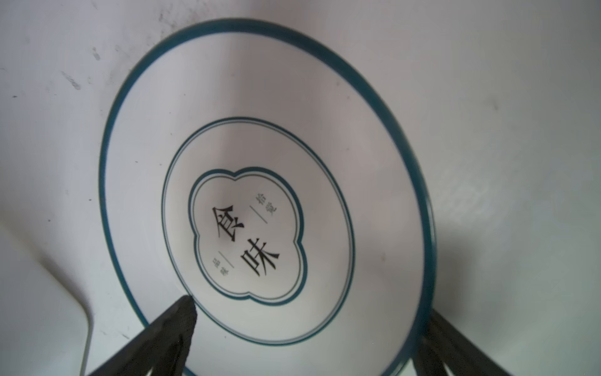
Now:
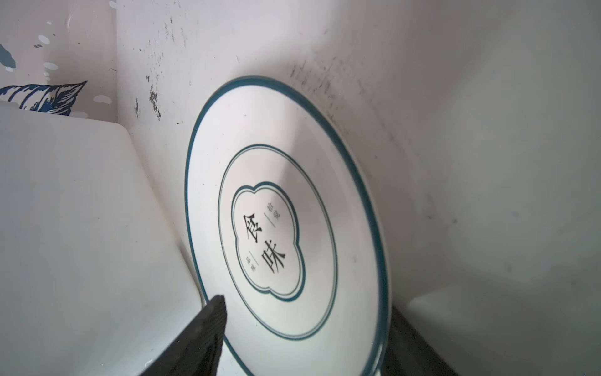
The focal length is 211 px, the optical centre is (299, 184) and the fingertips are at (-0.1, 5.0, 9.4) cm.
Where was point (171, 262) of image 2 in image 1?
[34, 281]
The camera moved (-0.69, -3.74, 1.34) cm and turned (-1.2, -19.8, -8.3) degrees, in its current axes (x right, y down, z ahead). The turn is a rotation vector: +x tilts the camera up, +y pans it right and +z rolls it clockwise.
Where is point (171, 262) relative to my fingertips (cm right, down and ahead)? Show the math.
In image 1: (34, 281)
Lens distortion: small
With the camera's turn undone = (34, 281) rotated by (1.2, 19.8, 8.3) degrees = (163, 226)
Shift in y = 226 − 262 = -36 px
Pixels from centre = 226 − 184 = 42 px
Depth = (focal length × move down − pixels from centre × move ahead) / shift = (211 × (-3.74) − 42 × 1.34) / (-36) = (-789.14 − 56.28) / (-36) = -845.42 / (-36) = 23.5 cm
Right of the camera ≈ -14.3 cm
Down from the camera ≈ 8.1 cm
From the fingertips = (right, down, depth) − fingertips = (-14.3, 8.1, 23.5) − (-0.1, 5.0, 9.4) = (-14.2, 3.1, 14.1) cm
Between the fingers? no
